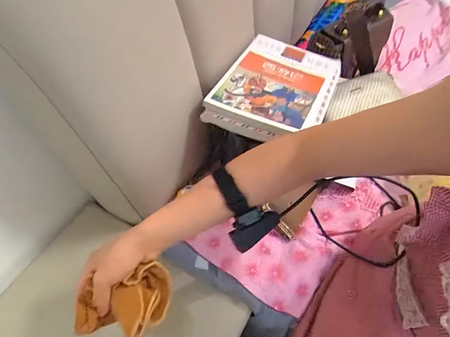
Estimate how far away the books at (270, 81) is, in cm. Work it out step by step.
Edges: (215, 84), (322, 120)
True span ≈ 20.4 cm
Span in pixels = √((322 − 215)² + (120 − 84)²) = 113 px
Focal length ≈ 300 px
Distance = focal length × true span / span in pixels = 300 × 20.4 / 113 = 54.2 cm
